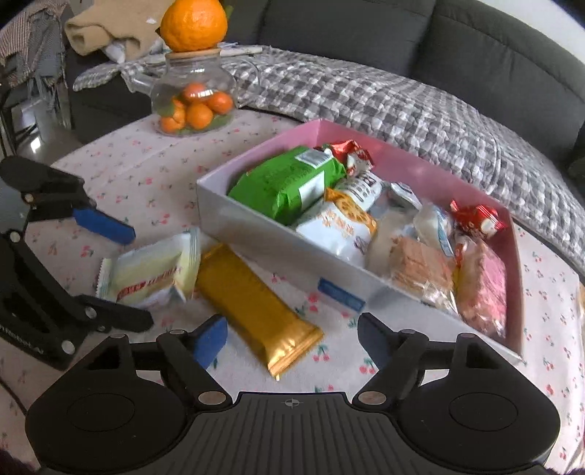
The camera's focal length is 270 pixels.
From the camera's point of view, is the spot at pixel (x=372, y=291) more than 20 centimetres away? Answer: No.
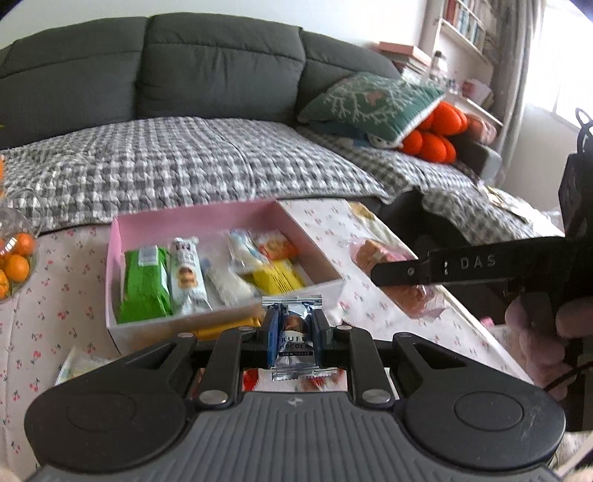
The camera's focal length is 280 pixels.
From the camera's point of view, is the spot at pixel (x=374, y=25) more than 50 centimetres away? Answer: Yes.
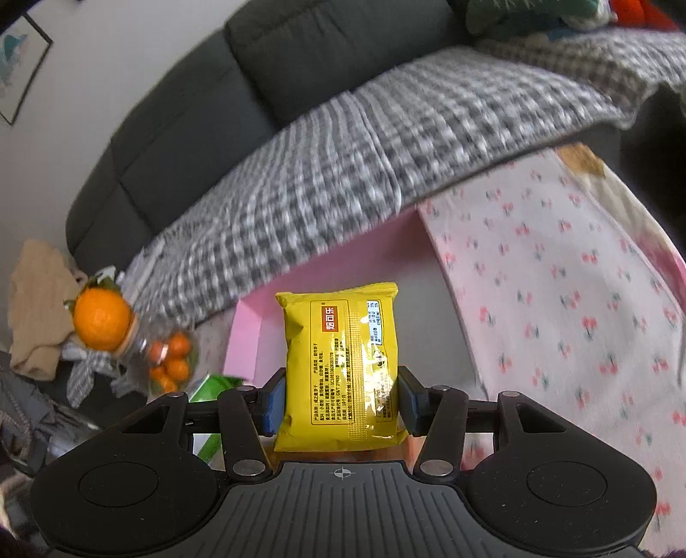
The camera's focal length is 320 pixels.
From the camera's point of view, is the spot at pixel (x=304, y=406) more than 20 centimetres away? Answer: No.
